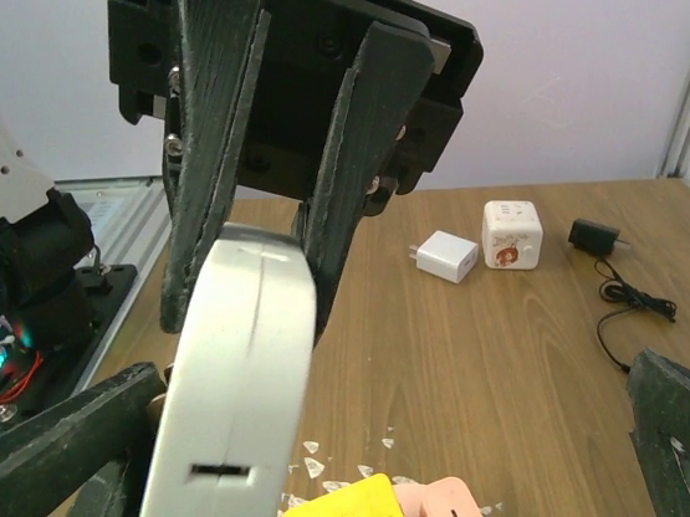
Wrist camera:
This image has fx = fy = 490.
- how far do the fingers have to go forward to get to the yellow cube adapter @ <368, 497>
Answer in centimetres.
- 9.1 cm or so.
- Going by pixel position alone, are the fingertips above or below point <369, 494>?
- In the photo, the fingertips are above point <369, 494>.
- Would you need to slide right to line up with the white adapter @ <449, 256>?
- yes
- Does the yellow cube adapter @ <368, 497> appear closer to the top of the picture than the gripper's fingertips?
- No.
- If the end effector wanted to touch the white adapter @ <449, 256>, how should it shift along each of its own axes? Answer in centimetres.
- Using the gripper's own axes, the move from the fingertips to the white adapter @ <449, 256> is 5.2 cm to the right, 19.1 cm down and 37.6 cm forward.
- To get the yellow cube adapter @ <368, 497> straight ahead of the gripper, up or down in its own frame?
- To aim directly at the yellow cube adapter @ <368, 497>, the end effector must shift, in its own frame, down.
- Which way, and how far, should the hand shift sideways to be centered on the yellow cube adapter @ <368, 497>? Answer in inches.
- 0.7 in to the left to line up with the yellow cube adapter @ <368, 497>.
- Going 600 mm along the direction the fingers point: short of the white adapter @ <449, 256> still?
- no
